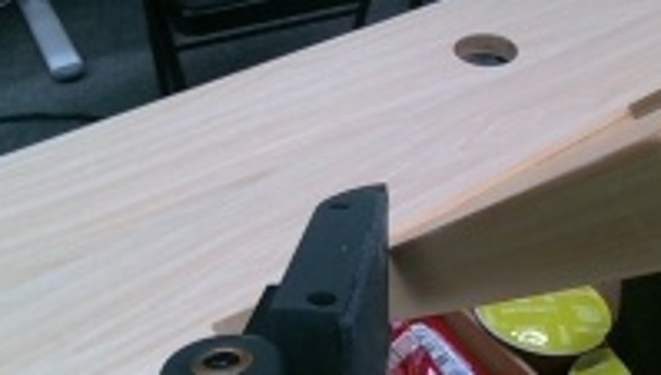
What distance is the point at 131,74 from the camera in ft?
5.862

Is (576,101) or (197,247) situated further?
(576,101)

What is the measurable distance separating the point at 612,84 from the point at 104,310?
36.9 centimetres

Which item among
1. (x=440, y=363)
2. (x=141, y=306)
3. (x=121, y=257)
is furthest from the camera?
(x=121, y=257)

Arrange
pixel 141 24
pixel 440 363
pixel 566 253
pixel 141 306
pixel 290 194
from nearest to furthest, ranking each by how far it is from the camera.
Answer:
pixel 566 253 < pixel 440 363 < pixel 141 306 < pixel 290 194 < pixel 141 24

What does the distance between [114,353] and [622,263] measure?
0.326 meters

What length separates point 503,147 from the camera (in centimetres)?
46.1

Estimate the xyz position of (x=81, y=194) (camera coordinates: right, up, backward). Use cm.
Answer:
(-14.4, -0.5, -45.5)

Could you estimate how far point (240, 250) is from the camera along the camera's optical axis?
40.9 centimetres

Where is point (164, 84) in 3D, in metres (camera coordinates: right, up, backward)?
(-0.274, 0.174, -1.292)

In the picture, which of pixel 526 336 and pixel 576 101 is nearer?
pixel 526 336

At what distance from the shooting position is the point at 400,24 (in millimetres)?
592

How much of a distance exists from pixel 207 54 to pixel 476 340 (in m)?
1.594

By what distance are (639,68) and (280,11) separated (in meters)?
0.736

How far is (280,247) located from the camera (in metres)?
0.407

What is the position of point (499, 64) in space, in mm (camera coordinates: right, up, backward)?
(129, 93, -538)

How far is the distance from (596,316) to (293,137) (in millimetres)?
267

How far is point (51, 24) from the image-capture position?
6.259 feet

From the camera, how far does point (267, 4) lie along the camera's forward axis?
45.35 inches

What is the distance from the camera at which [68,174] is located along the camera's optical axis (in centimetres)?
47.1

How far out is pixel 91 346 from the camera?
0.366 metres

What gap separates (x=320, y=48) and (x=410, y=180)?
0.573ft

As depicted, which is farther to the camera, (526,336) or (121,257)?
(121,257)
